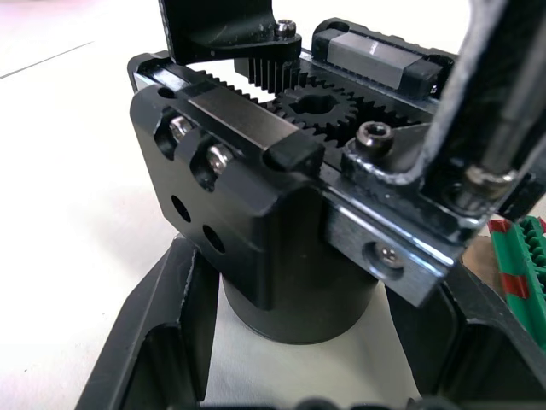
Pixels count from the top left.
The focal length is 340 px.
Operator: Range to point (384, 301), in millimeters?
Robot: It's about 100 mm away.
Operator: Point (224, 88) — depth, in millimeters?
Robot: I'd estimate 66 mm.
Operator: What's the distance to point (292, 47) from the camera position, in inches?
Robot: About 3.1 in.
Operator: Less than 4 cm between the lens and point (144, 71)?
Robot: no
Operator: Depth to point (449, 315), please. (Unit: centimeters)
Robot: Point (449, 315) sits about 6.3 cm away.
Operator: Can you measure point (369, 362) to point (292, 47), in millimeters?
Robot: ~83 mm
